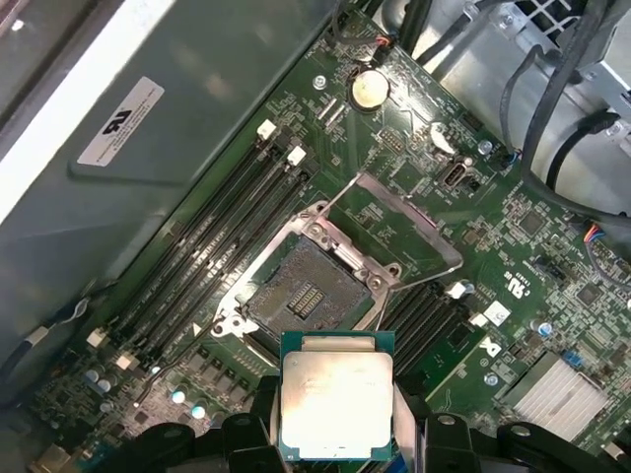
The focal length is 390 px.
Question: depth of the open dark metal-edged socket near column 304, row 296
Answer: 23.1 centimeters.

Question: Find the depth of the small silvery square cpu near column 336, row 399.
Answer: 15.0 centimeters.

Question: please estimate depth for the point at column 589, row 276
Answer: 23.6 centimeters.

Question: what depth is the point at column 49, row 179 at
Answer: 9.8 centimeters.

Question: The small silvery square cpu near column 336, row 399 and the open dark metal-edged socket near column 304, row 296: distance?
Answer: 8.7 centimeters.

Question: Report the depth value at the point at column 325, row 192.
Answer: 22.5 centimeters.

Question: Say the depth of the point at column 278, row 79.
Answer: 21.5 centimeters.

